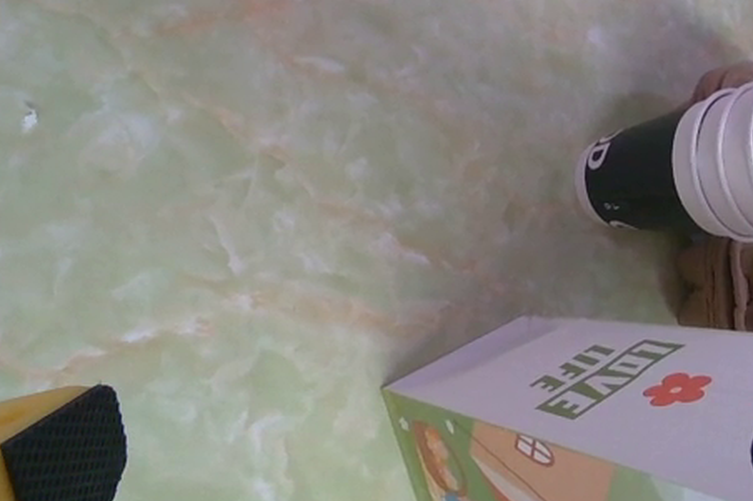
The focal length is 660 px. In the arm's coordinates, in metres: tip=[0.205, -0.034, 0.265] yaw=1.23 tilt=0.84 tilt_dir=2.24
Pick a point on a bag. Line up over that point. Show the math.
Bag: at (628, 445)
Going straight down, the gripper lands at: (166, 313)
Gap right in the picture ≈ 0.129 m
Gap up in the picture ≈ -0.040 m
Picture right, in the arm's axes = (cos(yaw), sin(yaw)) = (cos(1.23), sin(1.23)) = (0.334, 0.942)
Picture up, in the arm's axes = (-sin(yaw), cos(yaw)) = (-0.942, 0.334)
Move = gap right · picture right + gap up · picture up = 0.129 · (0.334, 0.942) + (-0.040) · (-0.942, 0.334) = (0.081, 0.108) m
New position = tip + move = (0.205, -0.034) + (0.081, 0.108) = (0.286, 0.074) m
Distance to move = √(0.081² + 0.108²) = 0.135 m
Lined up before moving (within 0.02 m)? 0.135 ≥ 0.02, so no
